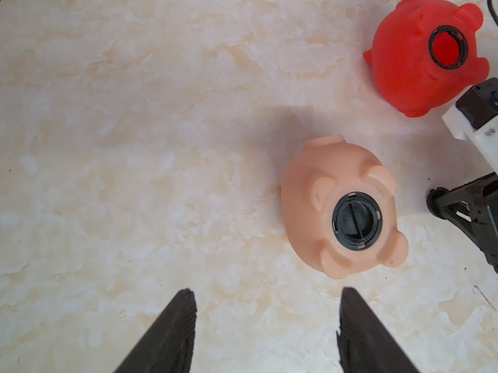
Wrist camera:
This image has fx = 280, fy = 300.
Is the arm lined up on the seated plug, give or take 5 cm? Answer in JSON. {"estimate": false}
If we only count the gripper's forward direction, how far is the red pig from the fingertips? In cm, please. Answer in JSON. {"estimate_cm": 22.7}
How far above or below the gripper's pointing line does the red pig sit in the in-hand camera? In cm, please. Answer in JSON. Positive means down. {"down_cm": -3.8}
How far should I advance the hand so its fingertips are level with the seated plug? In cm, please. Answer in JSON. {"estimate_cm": 11.6}
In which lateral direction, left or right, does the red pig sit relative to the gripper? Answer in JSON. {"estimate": "right"}
